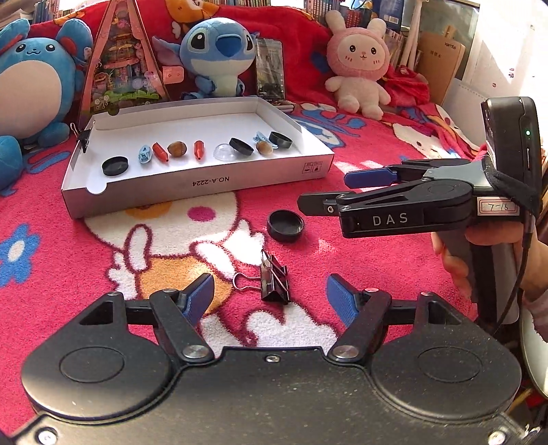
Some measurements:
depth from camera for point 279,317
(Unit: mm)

roughly 168 mm

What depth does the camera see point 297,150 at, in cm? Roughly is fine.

roughly 36 cm

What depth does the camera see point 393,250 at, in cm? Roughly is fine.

roughly 24 cm

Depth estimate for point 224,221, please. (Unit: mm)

roughly 232 mm

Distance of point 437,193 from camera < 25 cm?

yes

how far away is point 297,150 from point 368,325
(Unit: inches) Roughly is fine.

roughly 13 in

